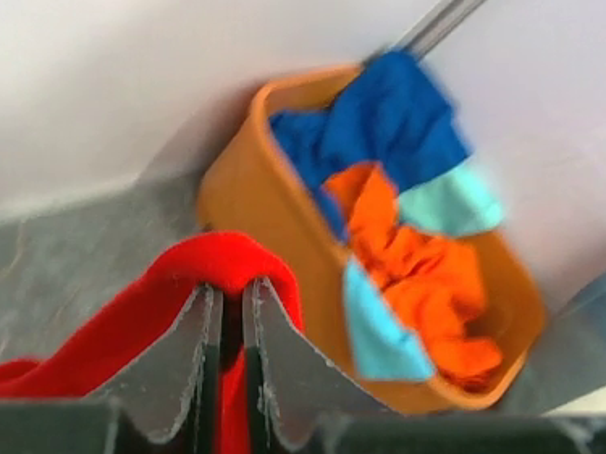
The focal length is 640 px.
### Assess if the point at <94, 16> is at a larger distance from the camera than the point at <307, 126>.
no

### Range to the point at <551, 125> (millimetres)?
Roughly 737 millimeters from the viewpoint.

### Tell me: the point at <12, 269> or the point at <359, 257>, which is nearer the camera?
The point at <12, 269> is closest.

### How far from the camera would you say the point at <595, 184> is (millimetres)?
Its depth is about 726 millimeters.

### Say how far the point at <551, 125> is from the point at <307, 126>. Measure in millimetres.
About 273 millimeters, straight-line.

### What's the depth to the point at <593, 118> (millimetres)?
It's about 709 millimeters away.

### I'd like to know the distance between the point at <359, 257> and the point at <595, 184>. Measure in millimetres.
About 287 millimeters.

